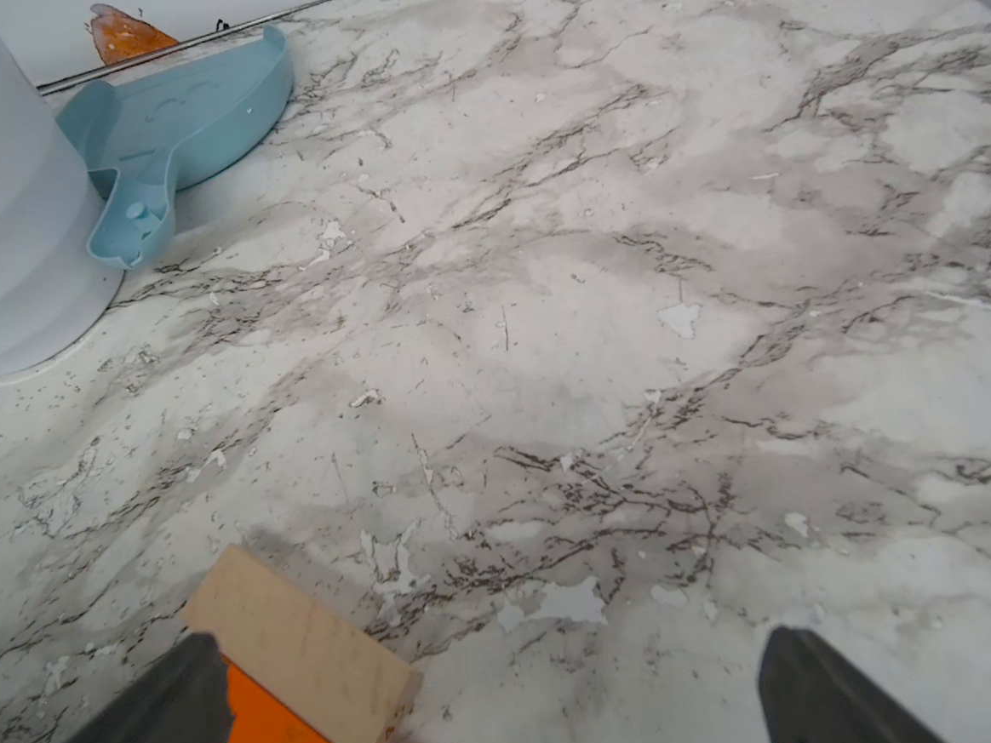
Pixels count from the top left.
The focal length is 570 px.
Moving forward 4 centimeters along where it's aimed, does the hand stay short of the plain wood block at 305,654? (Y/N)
Y
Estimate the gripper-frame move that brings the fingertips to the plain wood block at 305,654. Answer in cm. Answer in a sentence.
The gripper should go 5.4 centimeters to the left, 6.5 centimeters down and 5.0 centimeters forward.
